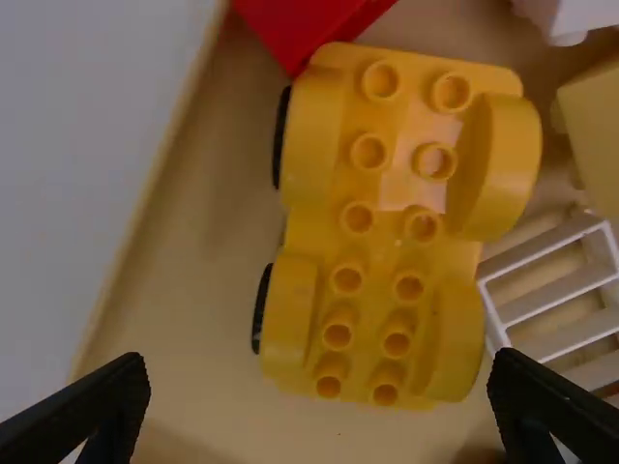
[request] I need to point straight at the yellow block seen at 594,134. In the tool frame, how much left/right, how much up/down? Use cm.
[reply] right: 6.5 / up: 5.5
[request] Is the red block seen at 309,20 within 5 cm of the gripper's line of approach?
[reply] no
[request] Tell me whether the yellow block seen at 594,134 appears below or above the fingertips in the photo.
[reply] above
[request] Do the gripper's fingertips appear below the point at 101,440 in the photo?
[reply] no
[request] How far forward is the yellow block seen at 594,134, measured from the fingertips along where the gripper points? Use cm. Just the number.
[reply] 2.0
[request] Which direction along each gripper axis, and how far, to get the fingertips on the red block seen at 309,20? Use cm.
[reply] left: 0.2 / up: 7.8 / forward: 1.9
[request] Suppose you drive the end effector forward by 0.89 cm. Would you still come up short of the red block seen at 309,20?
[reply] yes
